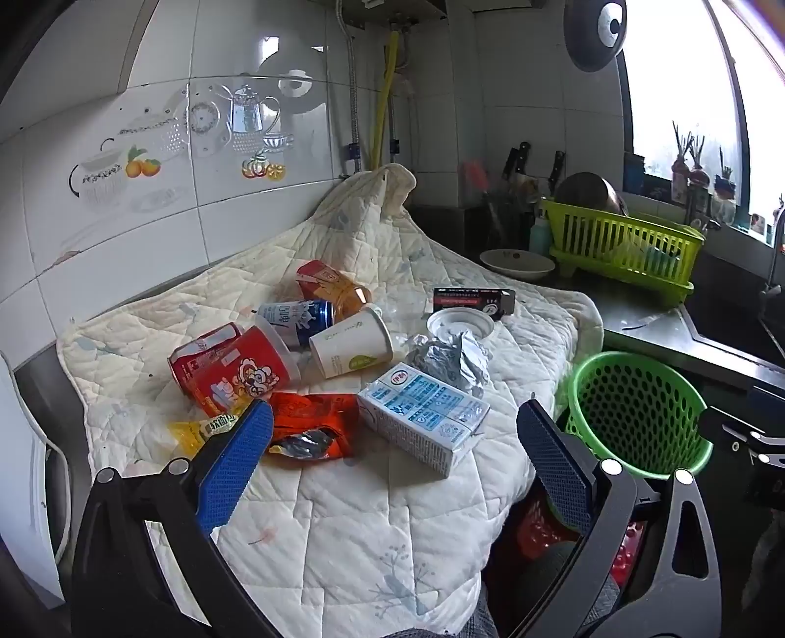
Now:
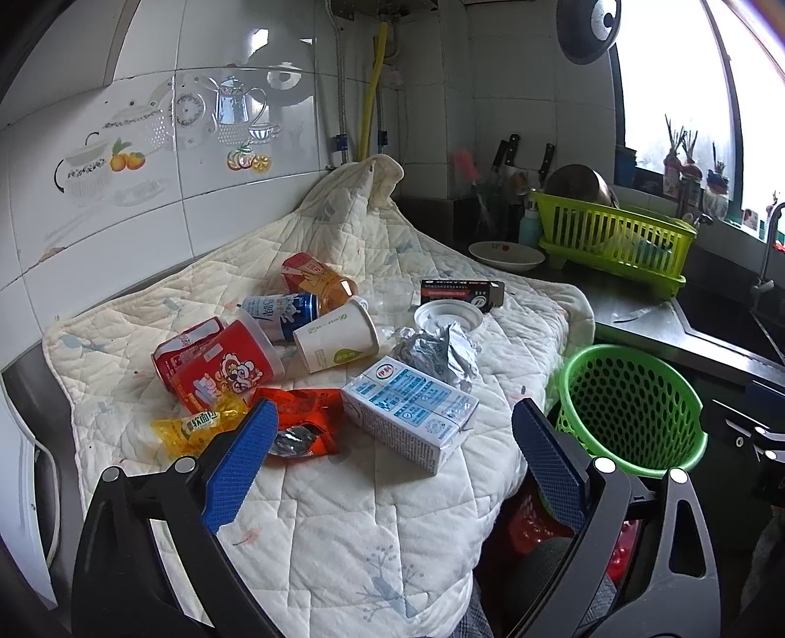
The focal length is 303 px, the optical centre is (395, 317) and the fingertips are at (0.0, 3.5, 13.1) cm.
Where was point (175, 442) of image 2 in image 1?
[193, 444]
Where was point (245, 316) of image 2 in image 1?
[262, 322]
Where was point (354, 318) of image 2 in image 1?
[369, 325]
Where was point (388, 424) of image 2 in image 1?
[403, 428]
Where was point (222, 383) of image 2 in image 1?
[240, 387]
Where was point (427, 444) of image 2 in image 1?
[440, 447]
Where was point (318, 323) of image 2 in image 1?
[334, 329]
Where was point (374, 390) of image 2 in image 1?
[389, 396]
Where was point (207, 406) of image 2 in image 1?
[224, 409]
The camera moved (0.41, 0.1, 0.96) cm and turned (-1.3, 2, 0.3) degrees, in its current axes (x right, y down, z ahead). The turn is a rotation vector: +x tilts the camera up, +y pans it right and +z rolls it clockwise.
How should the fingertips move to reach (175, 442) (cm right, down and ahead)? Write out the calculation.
Match in image 1: (193, 444)
Lens distortion: too large to triangulate
Depth: about 20.2 cm
Right of the camera: about -19.7 cm
Down from the camera: about 11.3 cm
Offset = (right, down, depth) - fingertips = (-19.7, 11.3, 20.2) - (0.0, 3.5, 13.1) = (-19.7, 7.8, 7.1) cm
If I closed now, would that point be between the fingertips? no
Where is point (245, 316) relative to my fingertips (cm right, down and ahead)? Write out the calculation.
Match in image 1: (262, 322)
Lens distortion: small
Without the rotation = (262, 322) rotated by (1.3, -2, -0.3) degrees = (249, 316)
Parallax in x = 249 - 245 = 4 px, too small to triangulate
Depth: about 29.8 cm
Right of the camera: about -16.1 cm
Down from the camera: about -0.1 cm
Offset = (right, down, depth) - fingertips = (-16.1, -0.1, 29.8) - (0.0, 3.5, 13.1) = (-16.1, -3.6, 16.7) cm
If I closed now, would that point be between the fingertips? no
